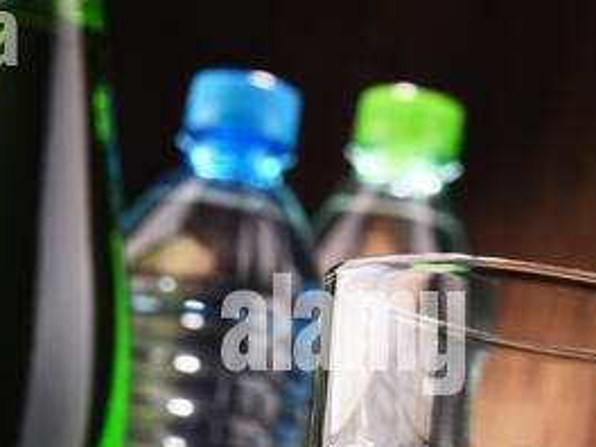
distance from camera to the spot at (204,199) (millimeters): 609
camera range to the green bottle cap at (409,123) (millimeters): 527
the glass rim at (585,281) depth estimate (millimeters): 323
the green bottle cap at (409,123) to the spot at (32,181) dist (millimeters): 151
